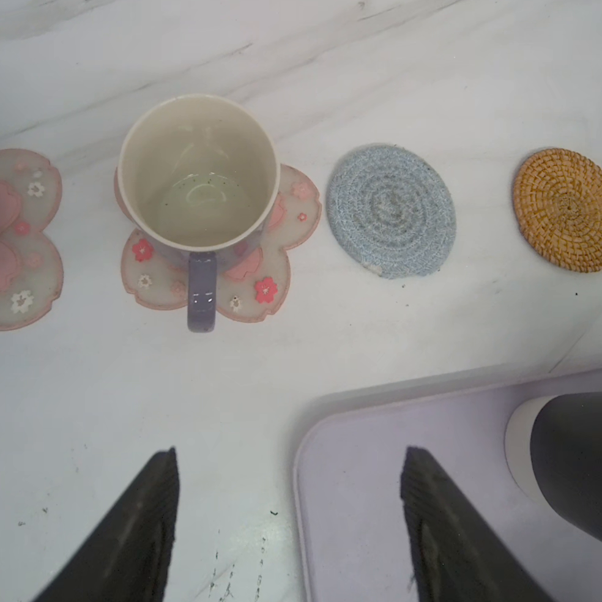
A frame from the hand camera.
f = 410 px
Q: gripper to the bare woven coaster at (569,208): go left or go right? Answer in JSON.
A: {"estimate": "right"}
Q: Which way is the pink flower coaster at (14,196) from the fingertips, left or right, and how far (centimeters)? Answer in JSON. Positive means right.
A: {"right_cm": -19.5}
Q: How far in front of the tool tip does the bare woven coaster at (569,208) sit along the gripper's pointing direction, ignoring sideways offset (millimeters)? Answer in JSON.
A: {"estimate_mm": 270}
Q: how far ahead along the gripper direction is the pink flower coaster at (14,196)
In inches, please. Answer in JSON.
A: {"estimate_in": 8.3}
